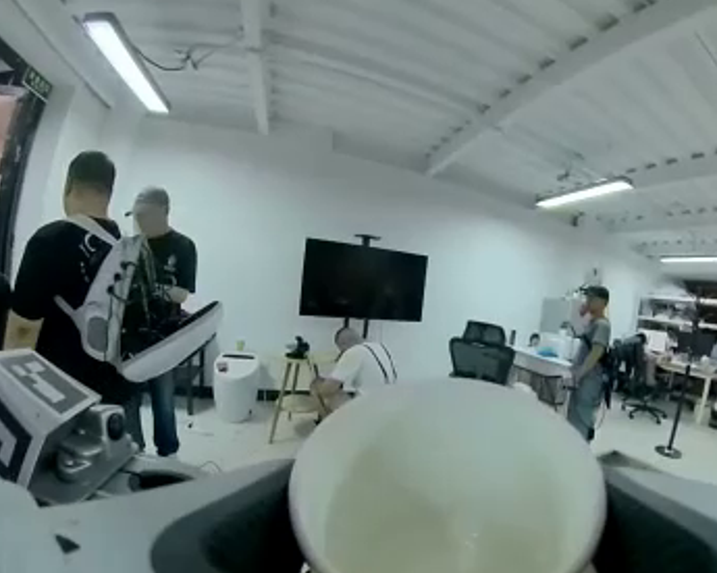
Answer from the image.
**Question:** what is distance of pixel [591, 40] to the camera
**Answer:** 1164 millimetres.

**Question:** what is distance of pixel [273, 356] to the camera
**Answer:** 3190 millimetres.

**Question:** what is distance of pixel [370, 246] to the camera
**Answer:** 3372 millimetres.

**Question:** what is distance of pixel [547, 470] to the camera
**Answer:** 74 millimetres.

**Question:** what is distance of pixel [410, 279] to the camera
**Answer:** 3184 millimetres.

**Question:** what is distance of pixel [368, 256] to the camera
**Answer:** 3080 millimetres.

